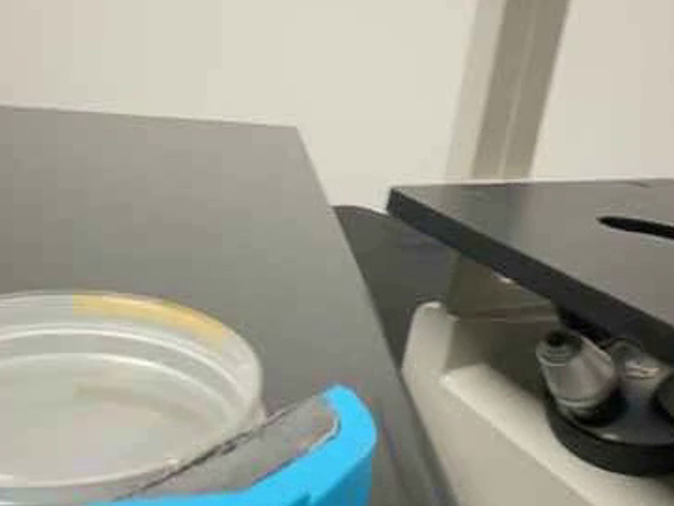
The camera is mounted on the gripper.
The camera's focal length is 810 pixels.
(1) Is the spot at pixel (191,23) at a shallower depth than the dish near (49,409)?
Solution: nope
(2) How far off is the spot at pixel (323,71) from whoever took this picture? Round it. Don't use digits.
Solution: one hundred two centimetres
(3) Does the camera see the spot at pixel (529,193) at a greater distance than the spot at pixel (342,98)?
Solution: nope
(4) Give the depth of the spot at pixel (669,103) relative to the camera. Round it. Don't use digits.
Solution: one hundred four centimetres
(5) Is it the spot at pixel (575,208) or the spot at pixel (355,286) that's farther from the camera?
Solution: the spot at pixel (575,208)
